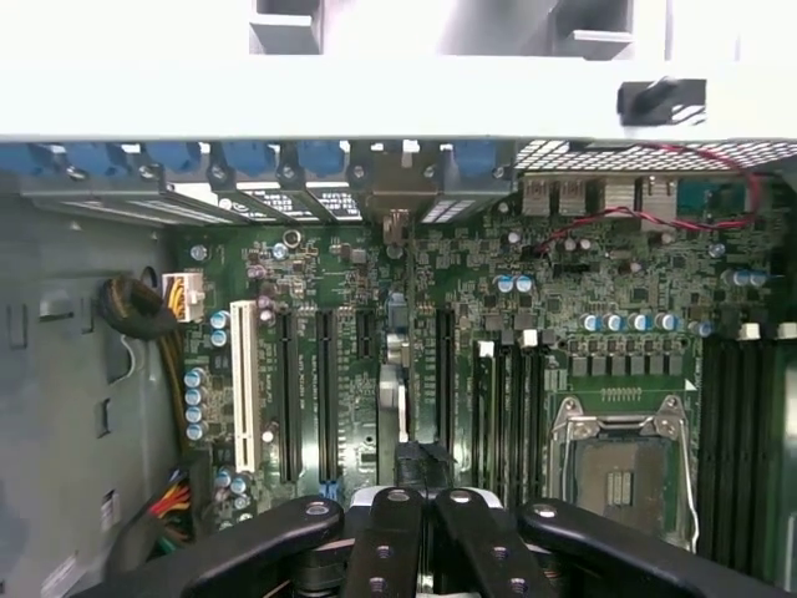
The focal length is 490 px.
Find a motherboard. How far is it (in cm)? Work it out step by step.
Pixel: (524, 351)
Edges: (187, 390), (702, 366)
Span in pixels = √((702 − 187)² + (390 − 366)²) = 516 px
Physical span ≈ 27.1 cm
Depth = focal length × physical span / span in pixels = 490 × 27.1 / 516 = 25.7 cm
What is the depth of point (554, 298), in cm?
25.7
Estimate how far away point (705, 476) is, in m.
0.263
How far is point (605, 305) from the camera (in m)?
0.258
